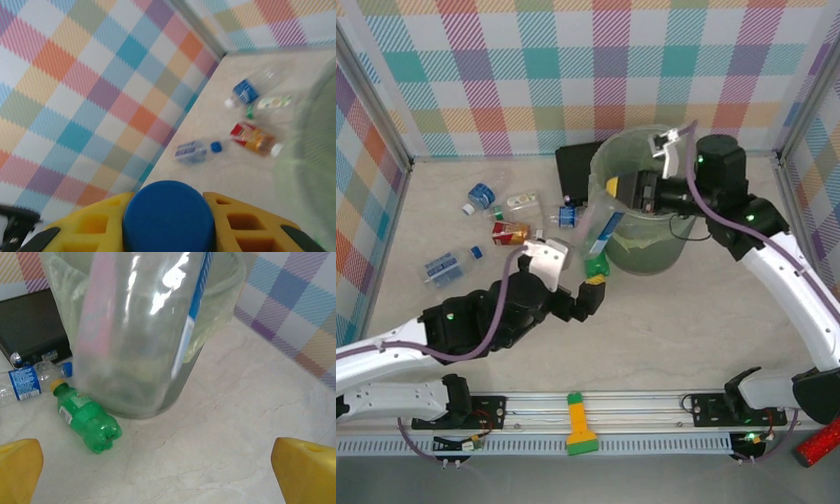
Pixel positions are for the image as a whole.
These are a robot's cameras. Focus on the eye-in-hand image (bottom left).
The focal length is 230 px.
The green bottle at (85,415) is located 30.9 cm from the end effector's fingertips.
